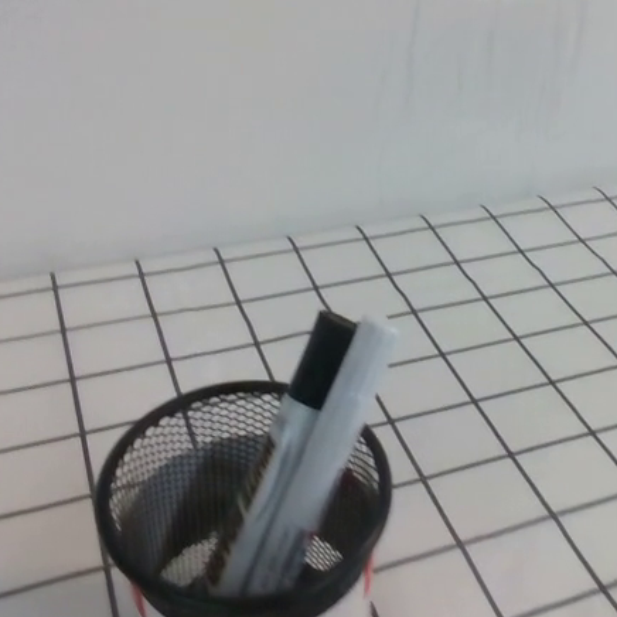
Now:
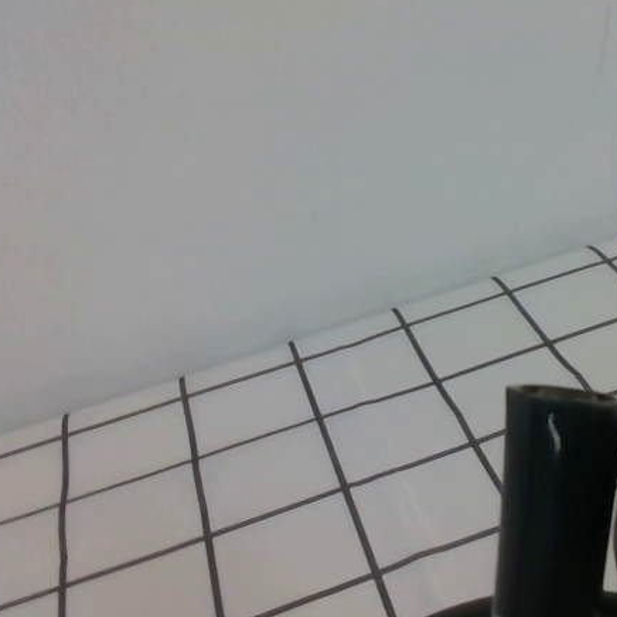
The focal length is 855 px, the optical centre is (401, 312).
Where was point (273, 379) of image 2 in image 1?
[122, 285]
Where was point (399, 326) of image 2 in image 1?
[217, 261]
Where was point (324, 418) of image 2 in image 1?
[158, 315]
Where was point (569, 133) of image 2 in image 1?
[352, 151]
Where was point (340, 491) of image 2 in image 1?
[165, 362]
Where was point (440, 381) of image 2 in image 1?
[241, 302]
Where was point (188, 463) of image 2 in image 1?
[58, 332]
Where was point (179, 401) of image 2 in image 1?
[50, 290]
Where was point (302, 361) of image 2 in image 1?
[144, 275]
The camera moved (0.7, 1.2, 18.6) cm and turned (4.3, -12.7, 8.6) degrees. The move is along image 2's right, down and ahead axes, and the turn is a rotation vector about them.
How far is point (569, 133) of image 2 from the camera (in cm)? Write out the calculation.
Match in image 1: (352, 151)
Lens distortion: small
Without the rotation = (352, 151) rotated by (-4.3, 12.7, -8.6) degrees = (523, 210)
Shift in y = 210 - 133 = 77 px
Pixels from centre = 210 - 312 = -102 px
Depth = (focal length × move down - pixels from centre × move ahead) / shift = (855 × 1.2 - (-102) × 18.6) / 77 = (1026 - (-1897.2)) / 77 = 2923.2 / 77 = 38.0 cm
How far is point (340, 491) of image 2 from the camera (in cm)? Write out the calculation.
Match in image 1: (165, 362)
Lens distortion: small
Without the rotation = (165, 362) rotated by (-4.3, 12.7, -8.6) degrees = (373, 444)
Shift in y = 444 - 491 = -47 px
Pixels from centre = 444 - 312 = 132 px
Depth = (focal length × move down - pixels from centre × move ahead) / shift = (855 × 1.2 - 132 × 18.6) / (-47) = (1026 - 2455.2) / (-47) = -1429.2 / (-47) = 30.4 cm
